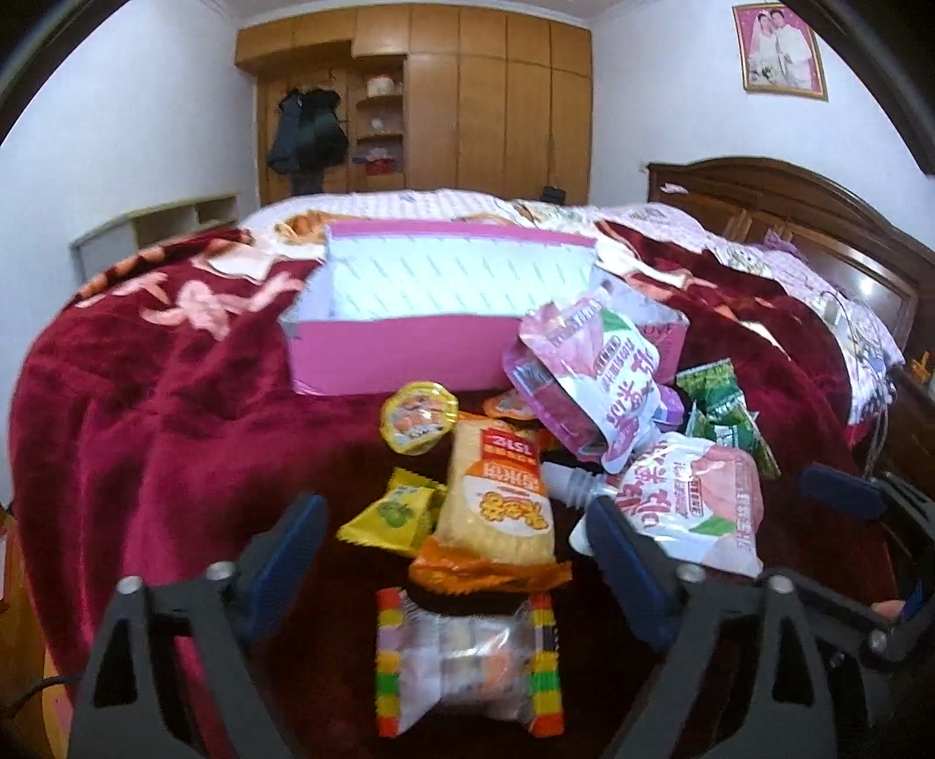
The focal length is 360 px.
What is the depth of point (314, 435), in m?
0.16
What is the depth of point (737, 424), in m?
0.15
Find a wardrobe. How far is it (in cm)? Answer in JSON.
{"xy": [503, 105], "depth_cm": 216.6}
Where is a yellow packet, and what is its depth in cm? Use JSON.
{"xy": [398, 514], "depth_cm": 13.2}
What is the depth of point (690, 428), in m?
0.17
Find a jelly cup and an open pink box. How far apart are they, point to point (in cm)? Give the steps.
Jelly cup: pixel (418, 415), depth ≈ 16.8 cm
Open pink box: pixel (398, 351), depth ≈ 19.4 cm
Offset across the image ≈ 3.7 cm
Depth offset = 19.4 - 16.8 = 2.6 cm
Straight-line distance = √(offset across the image² + depth offset²) = √(3.7² + 2.6²) = 4.5 cm
